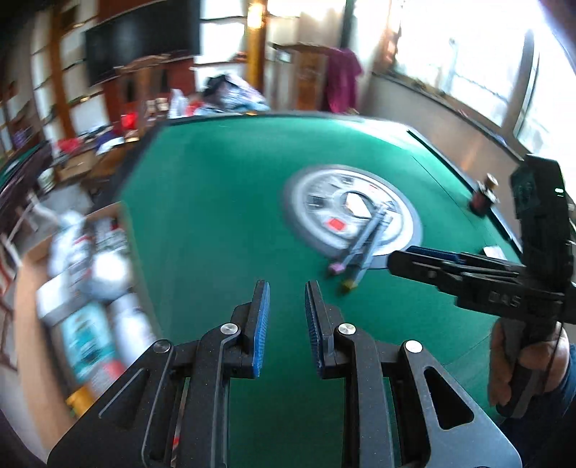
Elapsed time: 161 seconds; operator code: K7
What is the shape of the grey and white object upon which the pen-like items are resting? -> The object is round.
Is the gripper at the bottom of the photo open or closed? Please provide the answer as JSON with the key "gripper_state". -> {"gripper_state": "open"}
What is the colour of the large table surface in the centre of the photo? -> The table surface is green.
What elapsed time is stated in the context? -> 161 seconds
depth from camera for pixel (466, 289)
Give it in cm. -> About 8.2 cm.
